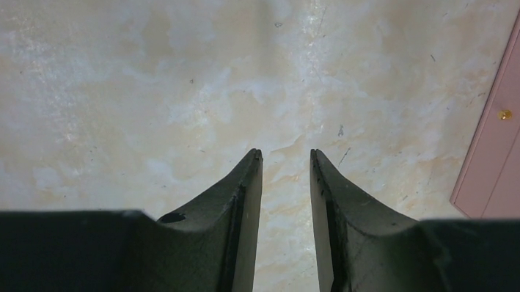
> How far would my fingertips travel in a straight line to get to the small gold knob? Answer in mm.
217 mm.
